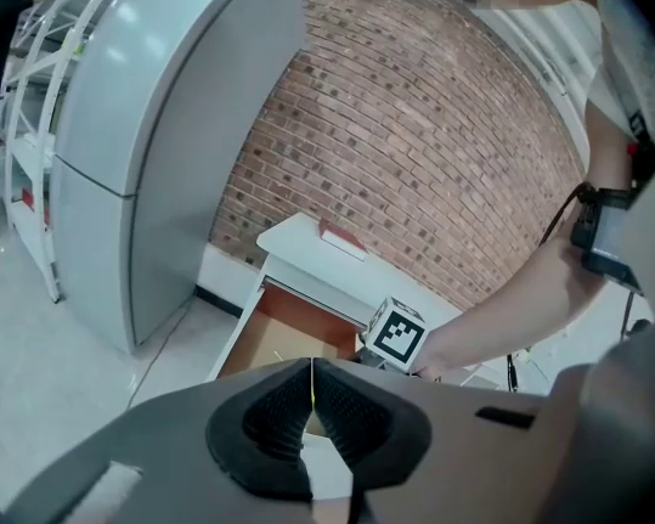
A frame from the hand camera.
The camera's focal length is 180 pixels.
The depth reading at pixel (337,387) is 3 in.
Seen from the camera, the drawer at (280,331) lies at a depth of 19 in.
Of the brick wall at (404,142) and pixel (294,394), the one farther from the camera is the brick wall at (404,142).
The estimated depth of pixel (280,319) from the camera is 20 in.
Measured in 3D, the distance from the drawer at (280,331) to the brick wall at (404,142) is 39 in.
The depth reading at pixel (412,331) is 8 in.
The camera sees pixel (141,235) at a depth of 15 in.
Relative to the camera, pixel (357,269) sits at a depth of 21 in.
